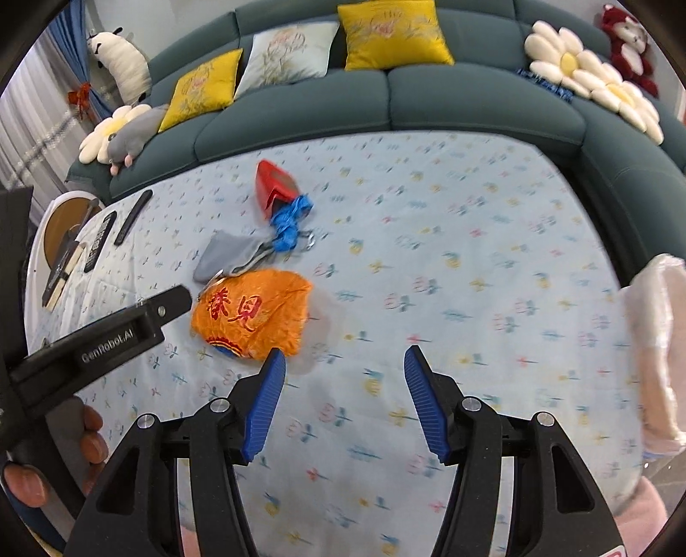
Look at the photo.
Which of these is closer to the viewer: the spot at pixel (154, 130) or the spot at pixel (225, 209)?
spot at pixel (225, 209)
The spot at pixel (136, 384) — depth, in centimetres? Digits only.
22.7
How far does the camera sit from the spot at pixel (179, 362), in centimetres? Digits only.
23.3
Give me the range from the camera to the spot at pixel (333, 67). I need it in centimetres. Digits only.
83.3
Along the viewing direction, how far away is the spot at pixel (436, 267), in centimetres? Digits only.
23.8
